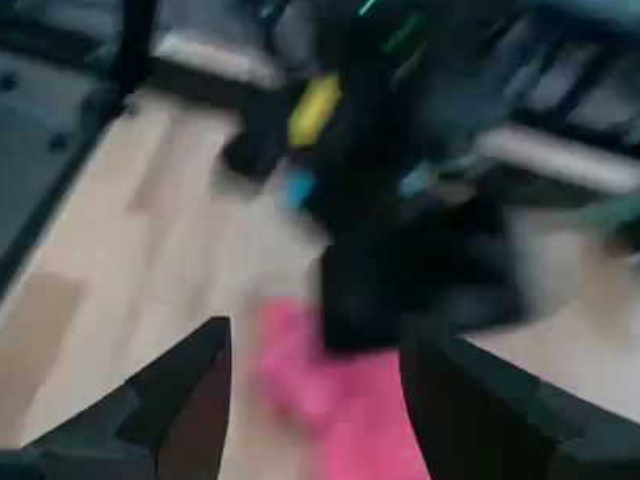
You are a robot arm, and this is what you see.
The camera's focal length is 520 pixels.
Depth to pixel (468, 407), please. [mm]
Approximately 78mm.
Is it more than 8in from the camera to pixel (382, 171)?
Yes
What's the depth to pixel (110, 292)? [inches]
That's 15in.
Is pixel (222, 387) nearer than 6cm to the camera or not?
No
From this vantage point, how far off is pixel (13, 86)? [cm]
Roughly 170cm.
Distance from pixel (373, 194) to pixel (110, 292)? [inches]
Roughly 9in.
